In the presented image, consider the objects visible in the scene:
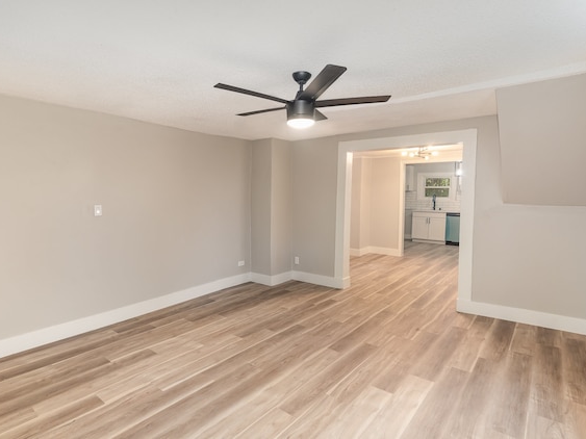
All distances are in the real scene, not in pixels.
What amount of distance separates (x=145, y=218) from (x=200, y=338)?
1.65 meters

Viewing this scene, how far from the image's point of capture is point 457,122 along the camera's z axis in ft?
12.7

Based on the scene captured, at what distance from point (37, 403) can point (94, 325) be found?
1337 mm

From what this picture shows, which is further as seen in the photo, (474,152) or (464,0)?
(474,152)

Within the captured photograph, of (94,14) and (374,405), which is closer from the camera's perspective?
(94,14)

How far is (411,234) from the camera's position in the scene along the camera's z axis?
9800 mm

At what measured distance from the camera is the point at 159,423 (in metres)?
2.13

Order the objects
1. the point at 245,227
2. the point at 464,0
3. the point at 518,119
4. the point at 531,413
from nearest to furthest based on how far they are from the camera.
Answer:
the point at 464,0, the point at 531,413, the point at 518,119, the point at 245,227

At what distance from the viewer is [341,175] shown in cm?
494

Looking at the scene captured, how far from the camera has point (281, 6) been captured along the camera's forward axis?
1.66 m

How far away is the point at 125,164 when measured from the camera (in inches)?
153

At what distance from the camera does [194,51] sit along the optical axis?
2.17 metres

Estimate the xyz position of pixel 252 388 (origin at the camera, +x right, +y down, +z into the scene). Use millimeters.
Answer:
(-300, 1257, 2505)

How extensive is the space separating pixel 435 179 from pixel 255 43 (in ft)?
29.7

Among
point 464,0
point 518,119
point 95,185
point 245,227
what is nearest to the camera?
point 464,0

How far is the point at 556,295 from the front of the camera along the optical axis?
11.4 feet

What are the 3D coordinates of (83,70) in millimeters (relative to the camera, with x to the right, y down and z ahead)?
(-1521, -1088, 2485)

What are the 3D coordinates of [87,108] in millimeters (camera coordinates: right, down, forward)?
(-2095, -1135, 3493)

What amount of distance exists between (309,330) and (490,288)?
7.10 ft

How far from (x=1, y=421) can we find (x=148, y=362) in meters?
0.95

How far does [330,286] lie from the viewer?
203 inches

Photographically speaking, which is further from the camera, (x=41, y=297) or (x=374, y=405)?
(x=41, y=297)

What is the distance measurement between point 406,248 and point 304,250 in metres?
4.25
